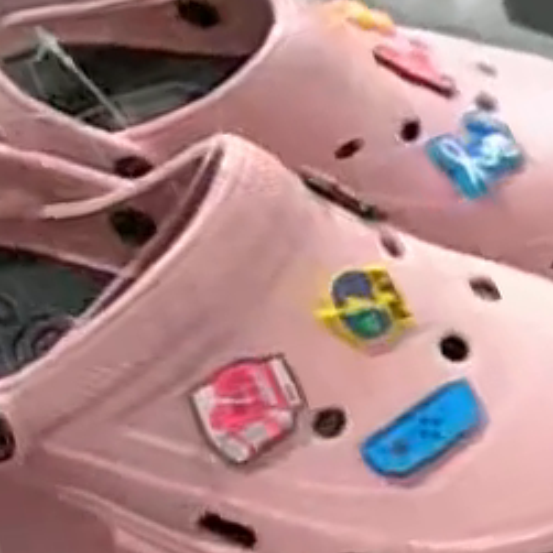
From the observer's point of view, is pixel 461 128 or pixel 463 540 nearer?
pixel 463 540

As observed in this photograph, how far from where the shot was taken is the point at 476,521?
32.5 centimetres

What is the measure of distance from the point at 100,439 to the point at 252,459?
40 millimetres

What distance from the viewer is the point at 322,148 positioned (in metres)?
0.392

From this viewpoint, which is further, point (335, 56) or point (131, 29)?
point (131, 29)

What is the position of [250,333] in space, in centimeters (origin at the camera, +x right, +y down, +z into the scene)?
(-0.7, 1.4, 33.7)

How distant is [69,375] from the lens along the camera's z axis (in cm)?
34.2

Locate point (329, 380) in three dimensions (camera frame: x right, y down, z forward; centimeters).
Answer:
(1.3, 2.6, 33.6)

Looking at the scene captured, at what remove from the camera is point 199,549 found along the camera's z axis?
1.126 feet

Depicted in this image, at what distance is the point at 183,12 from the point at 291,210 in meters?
0.148

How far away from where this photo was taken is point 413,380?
1.112ft

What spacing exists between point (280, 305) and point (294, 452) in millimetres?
37

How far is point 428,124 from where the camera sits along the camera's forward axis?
0.404m

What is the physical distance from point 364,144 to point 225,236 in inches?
2.84

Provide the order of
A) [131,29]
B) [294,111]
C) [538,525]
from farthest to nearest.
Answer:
[131,29] > [294,111] > [538,525]

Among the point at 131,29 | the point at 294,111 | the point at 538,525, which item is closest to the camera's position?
the point at 538,525

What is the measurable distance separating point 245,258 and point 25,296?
0.097 m

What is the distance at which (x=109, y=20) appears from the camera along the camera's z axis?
1.561 ft

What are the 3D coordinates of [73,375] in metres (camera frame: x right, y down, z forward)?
(-0.053, 0.025, 0.341)

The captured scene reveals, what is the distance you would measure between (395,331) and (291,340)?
0.028 m

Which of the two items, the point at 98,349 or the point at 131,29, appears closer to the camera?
the point at 98,349

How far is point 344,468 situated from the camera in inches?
13.06

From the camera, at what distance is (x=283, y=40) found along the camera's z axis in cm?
38.7
